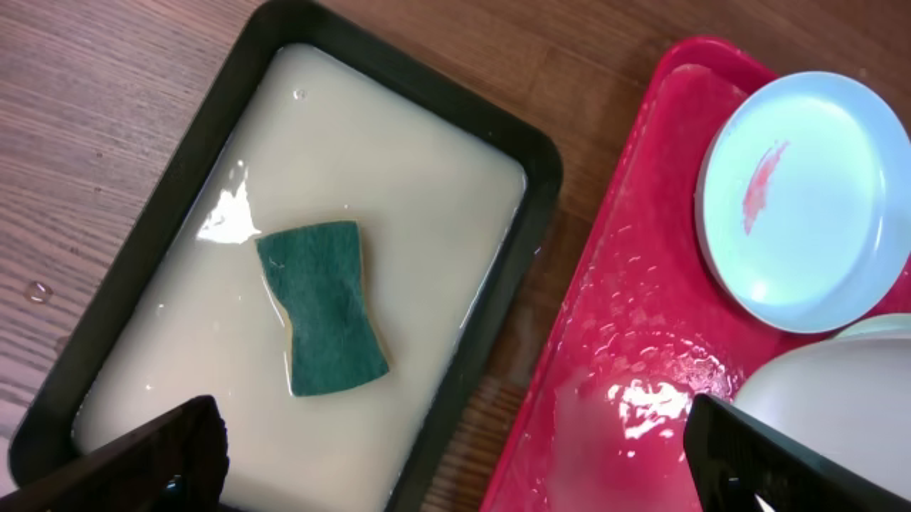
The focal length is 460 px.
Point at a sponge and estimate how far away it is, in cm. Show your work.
Position in the image: (311, 253)
Edges: (304, 226), (340, 390)
Size in pixels = √((340 - 304)² + (390 - 226)²) = 168 px
Physical size ≈ 9.0 cm
Distance from the camera = focal length × physical size / size in pixels = 460 × 9.0 / 168 = 24.6 cm
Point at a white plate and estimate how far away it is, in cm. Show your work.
Position in the image: (804, 178)
Edges: (803, 73), (803, 332)
Size in pixels = 332 - 73 = 259 px
Physical size ≈ 18.8 cm
Distance from the camera = focal length × physical size / size in pixels = 460 × 18.8 / 259 = 33.4 cm
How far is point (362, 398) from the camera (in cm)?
27.0
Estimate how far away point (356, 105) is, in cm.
27.7
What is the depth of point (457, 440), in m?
0.285
